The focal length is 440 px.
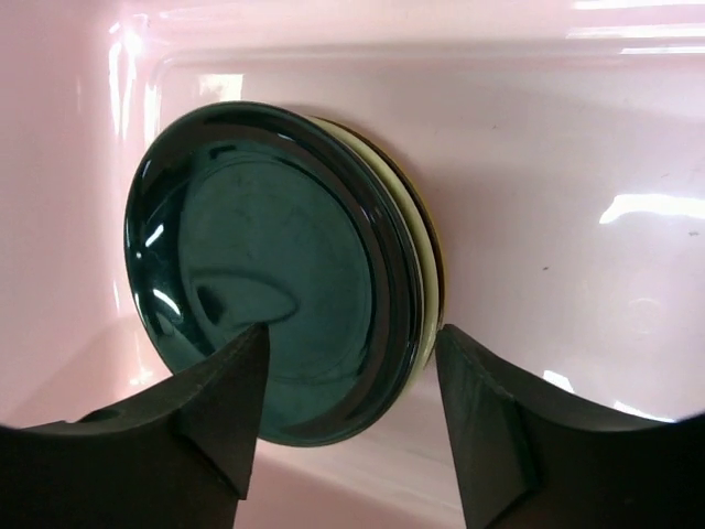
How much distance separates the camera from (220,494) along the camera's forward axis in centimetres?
9.5

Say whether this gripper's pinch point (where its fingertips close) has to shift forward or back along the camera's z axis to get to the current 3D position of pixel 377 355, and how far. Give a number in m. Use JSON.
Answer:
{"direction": "forward", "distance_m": 0.021}

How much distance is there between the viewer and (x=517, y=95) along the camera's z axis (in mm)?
176

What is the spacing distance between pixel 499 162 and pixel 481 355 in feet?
0.343

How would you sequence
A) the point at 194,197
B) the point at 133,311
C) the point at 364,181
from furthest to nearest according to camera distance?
the point at 133,311
the point at 194,197
the point at 364,181

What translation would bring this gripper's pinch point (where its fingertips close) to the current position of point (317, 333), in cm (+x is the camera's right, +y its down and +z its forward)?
(-1.5, 0.5, 3.6)

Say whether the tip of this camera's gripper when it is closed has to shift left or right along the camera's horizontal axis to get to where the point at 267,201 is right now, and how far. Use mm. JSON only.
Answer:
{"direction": "left", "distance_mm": 36}

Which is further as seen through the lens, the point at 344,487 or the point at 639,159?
the point at 344,487

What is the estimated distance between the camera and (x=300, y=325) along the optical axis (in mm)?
189

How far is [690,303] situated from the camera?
0.168m

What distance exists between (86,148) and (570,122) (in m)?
0.267

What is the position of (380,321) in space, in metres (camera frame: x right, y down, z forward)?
(0.008, 0.020, 0.166)

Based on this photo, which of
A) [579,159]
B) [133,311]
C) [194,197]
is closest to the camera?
[579,159]

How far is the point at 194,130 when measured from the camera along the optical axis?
0.177 metres

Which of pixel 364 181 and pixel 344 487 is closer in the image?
pixel 364 181

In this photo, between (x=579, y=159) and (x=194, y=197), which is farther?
(x=194, y=197)

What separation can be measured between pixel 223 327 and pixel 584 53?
19.4cm

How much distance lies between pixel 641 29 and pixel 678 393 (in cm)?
14.3

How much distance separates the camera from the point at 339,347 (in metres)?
0.180

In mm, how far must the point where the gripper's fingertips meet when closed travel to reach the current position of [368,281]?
25

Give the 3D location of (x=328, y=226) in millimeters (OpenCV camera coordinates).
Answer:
(-12, -17, 169)

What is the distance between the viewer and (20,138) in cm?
23.1

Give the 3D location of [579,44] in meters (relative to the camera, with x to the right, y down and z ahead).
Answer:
(0.084, -0.086, 0.164)

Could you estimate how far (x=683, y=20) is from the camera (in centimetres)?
15.0

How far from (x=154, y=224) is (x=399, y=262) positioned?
0.125 meters

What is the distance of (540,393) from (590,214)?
11.7cm

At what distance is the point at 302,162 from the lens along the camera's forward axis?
6.38 inches
